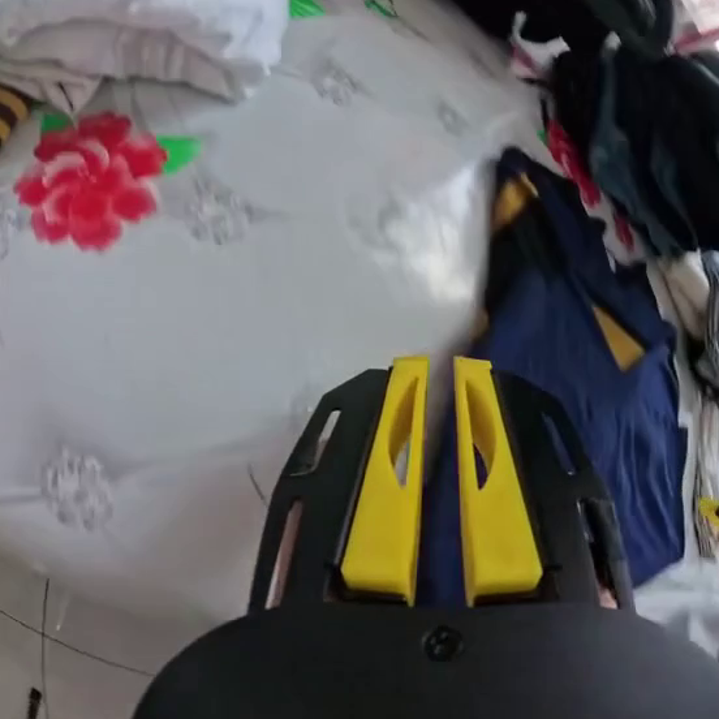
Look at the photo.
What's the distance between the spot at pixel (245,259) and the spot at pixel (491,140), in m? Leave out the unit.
0.261

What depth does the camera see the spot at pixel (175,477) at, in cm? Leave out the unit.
14.1

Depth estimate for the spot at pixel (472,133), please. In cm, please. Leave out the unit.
27.7

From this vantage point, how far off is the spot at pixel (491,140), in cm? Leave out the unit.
29.1

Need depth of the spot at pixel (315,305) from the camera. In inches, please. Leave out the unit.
7.4

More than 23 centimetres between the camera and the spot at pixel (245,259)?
no

